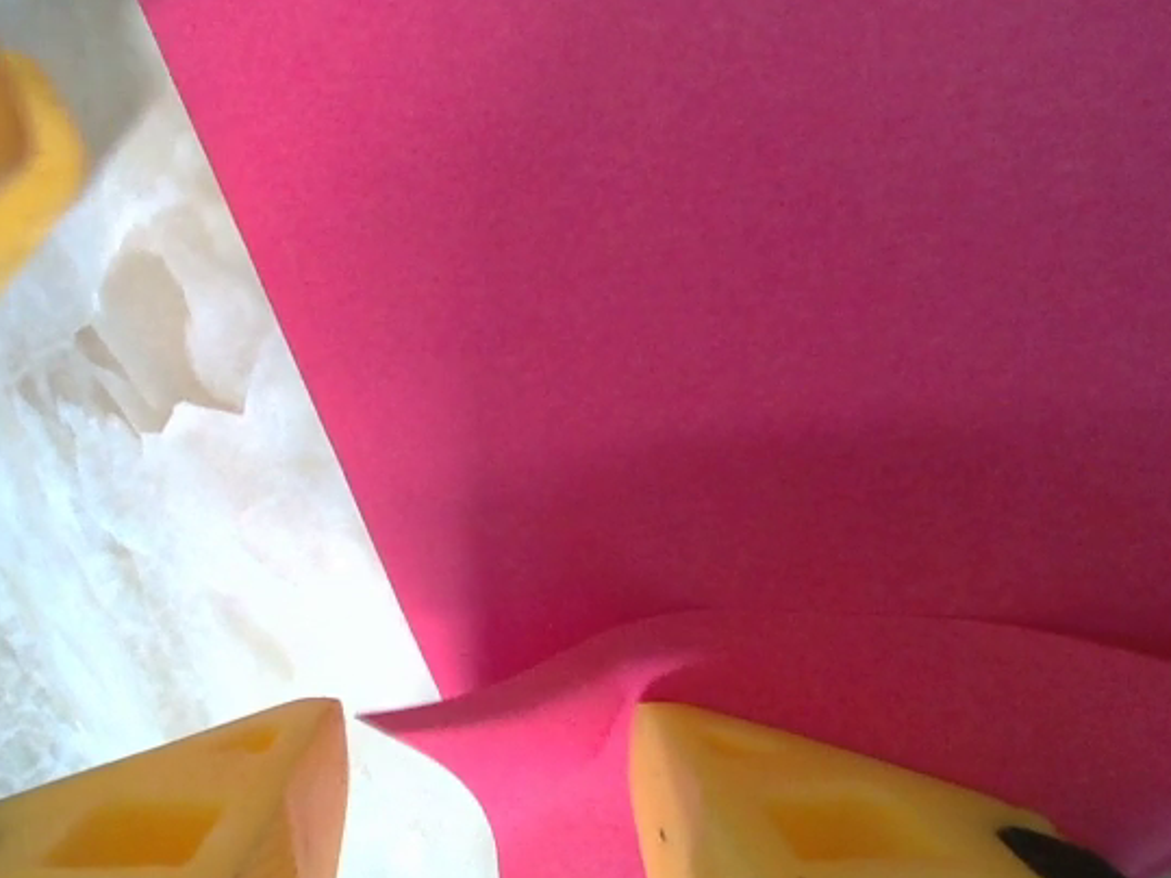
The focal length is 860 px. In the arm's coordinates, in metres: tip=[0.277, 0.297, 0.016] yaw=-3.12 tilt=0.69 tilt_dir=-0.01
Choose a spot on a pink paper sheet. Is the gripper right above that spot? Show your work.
Pink paper sheet: pixel (1035, 720)
Spot straight below the gripper: (513, 724)
Offset right in the picture ≈ 0.045 m
Offset up in the picture ≈ 0.026 m
Picture right, in the arm's axes = (cos(yaw), sin(yaw)) = (cos(-3.12), sin(-3.12)) = (-1.000, -0.022)
Picture up, in the arm's axes = (-sin(yaw), cos(yaw)) = (0.022, -1.000)
Move = offset right · picture right + offset up · picture up = 0.045 · (-1.000, -0.022) + 0.026 · (0.022, -1.000) = (-0.044, -0.027) m
New position = tip + move = (0.277, 0.297) + (-0.044, -0.027) = (0.233, 0.270) m
Distance to move = √((-0.044)² + (-0.027)²) = 0.052 m
Lined up (within 0.02 m)? 0.052 ≥ 0.02, so no
